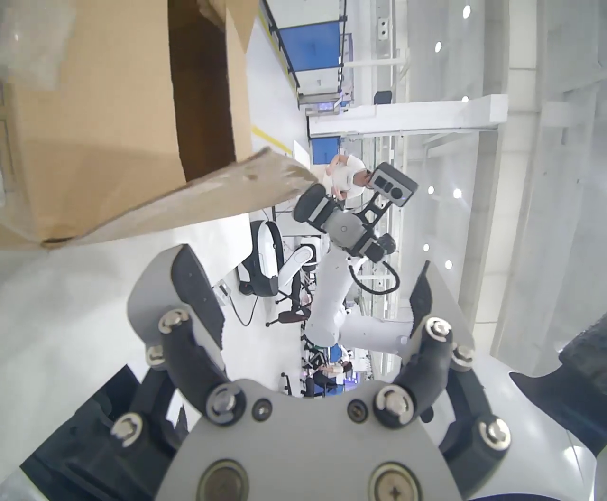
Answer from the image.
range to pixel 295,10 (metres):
2.8
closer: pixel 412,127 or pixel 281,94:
pixel 281,94
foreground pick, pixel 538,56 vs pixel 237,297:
pixel 237,297
